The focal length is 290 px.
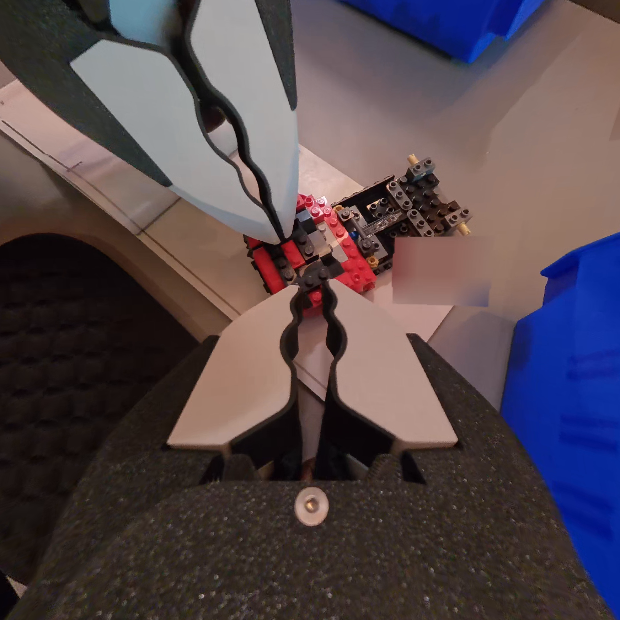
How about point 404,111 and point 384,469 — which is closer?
point 384,469

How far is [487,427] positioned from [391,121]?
22.8 cm

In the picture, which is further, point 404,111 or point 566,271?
point 404,111

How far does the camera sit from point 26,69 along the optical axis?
0.277 feet

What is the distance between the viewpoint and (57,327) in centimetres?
15.9

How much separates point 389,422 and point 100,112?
0.423 feet

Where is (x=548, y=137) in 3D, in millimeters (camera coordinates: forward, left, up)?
(207, -178, 128)

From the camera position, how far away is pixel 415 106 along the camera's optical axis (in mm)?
219

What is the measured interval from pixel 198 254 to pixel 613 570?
0.710ft

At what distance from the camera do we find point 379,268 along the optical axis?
173 mm

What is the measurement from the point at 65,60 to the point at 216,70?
44mm

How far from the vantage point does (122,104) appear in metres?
0.096

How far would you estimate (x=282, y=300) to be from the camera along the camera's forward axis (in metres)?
0.112

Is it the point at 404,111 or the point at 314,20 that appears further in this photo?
the point at 314,20

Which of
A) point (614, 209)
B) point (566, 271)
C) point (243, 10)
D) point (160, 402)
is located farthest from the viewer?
point (614, 209)

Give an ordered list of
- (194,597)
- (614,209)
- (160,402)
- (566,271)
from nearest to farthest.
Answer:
(194,597) < (160,402) < (566,271) < (614,209)

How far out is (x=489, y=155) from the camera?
0.204 metres

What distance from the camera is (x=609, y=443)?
0.279ft

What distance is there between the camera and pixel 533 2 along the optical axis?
0.619 ft

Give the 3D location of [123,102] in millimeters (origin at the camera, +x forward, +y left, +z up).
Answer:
(96, 61, 69)

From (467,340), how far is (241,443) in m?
0.151

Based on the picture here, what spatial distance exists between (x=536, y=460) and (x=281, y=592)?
0.121 meters

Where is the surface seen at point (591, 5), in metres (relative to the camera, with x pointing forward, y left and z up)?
(0.245, -0.249, 0.269)
